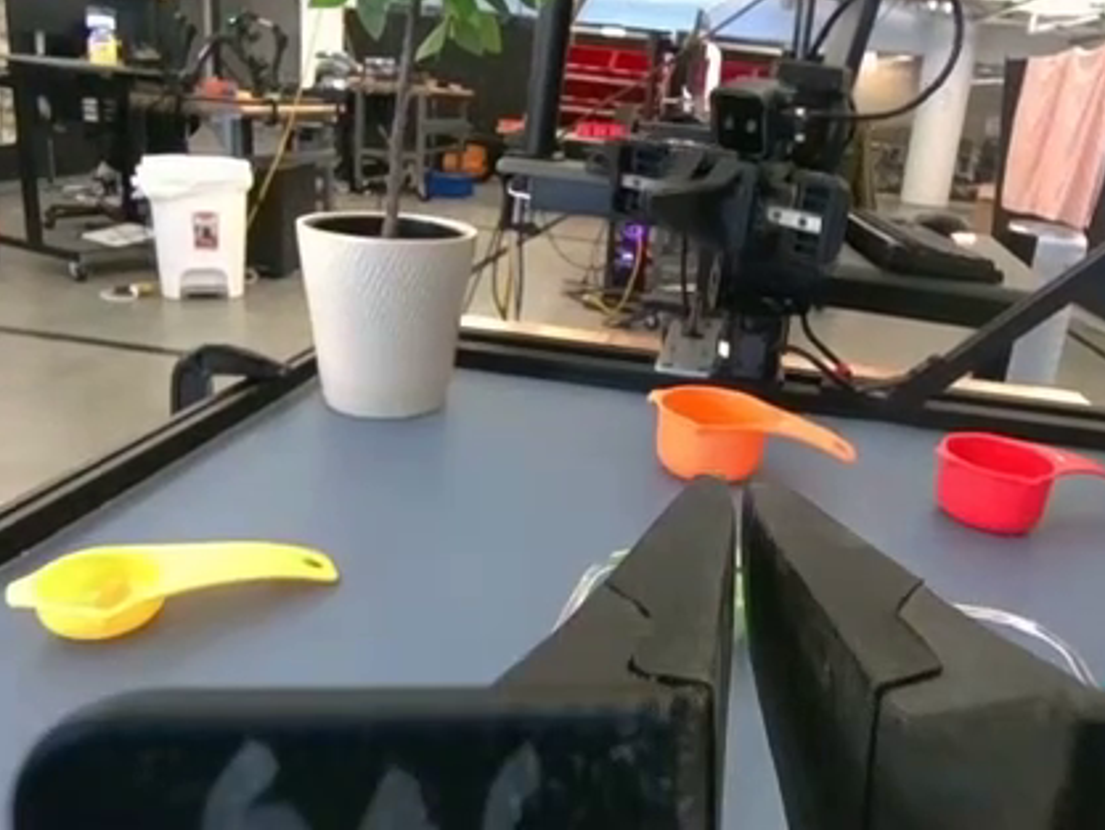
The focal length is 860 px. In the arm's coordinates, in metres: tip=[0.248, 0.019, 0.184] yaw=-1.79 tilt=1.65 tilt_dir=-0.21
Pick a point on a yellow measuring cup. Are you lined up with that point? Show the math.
Yellow measuring cup: pixel (96, 592)
Spot straight below the gripper: below the picture
Gap right in the picture ≈ -0.246 m
Gap up in the picture ≈ 0.237 m
Picture right, in the arm's axes = (cos(yaw), sin(yaw)) = (cos(-1.79), sin(-1.79)) = (-0.217, -0.976)
Picture up, in the arm's axes = (-sin(yaw), cos(yaw)) = (0.976, -0.217)
Move = gap right × picture right + gap up × picture up = -0.246 × (-0.217, -0.976) + 0.237 × (0.976, -0.217) = (0.285, 0.189) m
Goal = tip + move = (0.248, 0.019) + (0.285, 0.189) = (0.533, 0.208) m
Distance to move = √(0.285² + 0.189²) = 0.342 m
Lined up (within 0.02 m)? 0.342 ≥ 0.02, so no
